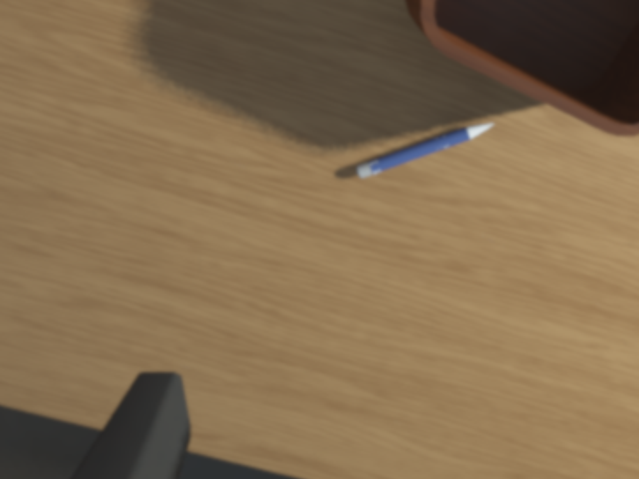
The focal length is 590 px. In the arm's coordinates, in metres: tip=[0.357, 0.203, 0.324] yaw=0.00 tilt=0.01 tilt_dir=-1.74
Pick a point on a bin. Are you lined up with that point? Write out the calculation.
Bin: pixel (595, 0)
Where the gripper would land: (362, 58)
Error right in the picture ~ 0.145 m
Error up in the picture ~ 0.030 m
Picture right, in the arm's axes = (cos(yaw), sin(yaw)) = (cos(0.00), sin(0.00)) = (1.000, 0.000)
Picture up, in the arm's axes = (-sin(yaw), cos(yaw)) = (0.000, 1.000)
Move = error right * picture right + error up * picture up = 0.145 * (1.000, 0.000) + 0.030 * (0.000, 1.000) = (0.145, 0.030) m
New position = tip + move = (0.357, 0.203) + (0.145, 0.030) = (0.502, 0.233) m
Length of the move = sqrt(0.145**2 + 0.030**2) = 0.148 m
Lined up (within 0.02 m)? 0.148 >= 0.02, so no
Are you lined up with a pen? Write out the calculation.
Pen: pixel (419, 150)
Where the gripper would land: (362, 58)
Error right in the picture ~ 0.038 m
Error up in the picture ~ -0.062 m
Picture right, in the arm's axes = (cos(yaw), sin(yaw)) = (cos(0.00), sin(0.00)) = (1.000, 0.000)
Picture up, in the arm's axes = (-sin(yaw), cos(yaw)) = (0.000, 1.000)
Move = error right * picture right + error up * picture up = 0.038 * (1.000, 0.000) + (-0.062) * (0.000, 1.000) = (0.038, -0.062) m
New position = tip + move = (0.357, 0.203) + (0.038, -0.062) = (0.395, 0.141) m
Length of the move = sqrt(0.038**2 + (-0.062)**2) = 0.073 m
Lined up (within 0.02 m)? 0.073 >= 0.02, so no
